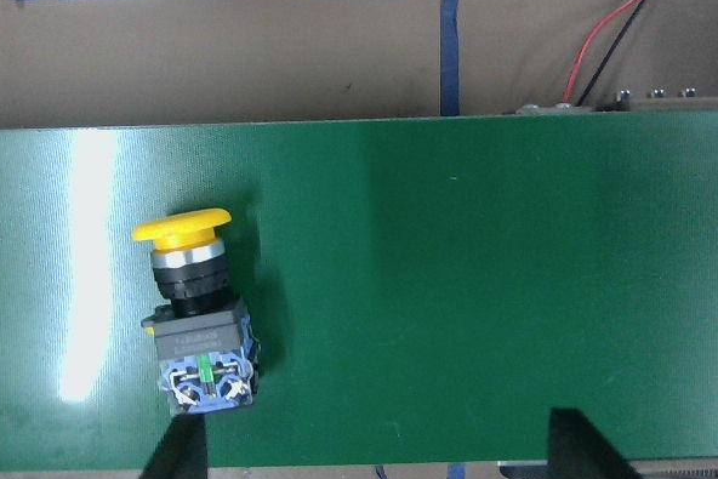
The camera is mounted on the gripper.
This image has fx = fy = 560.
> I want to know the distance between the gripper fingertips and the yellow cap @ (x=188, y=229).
10.4 centimetres
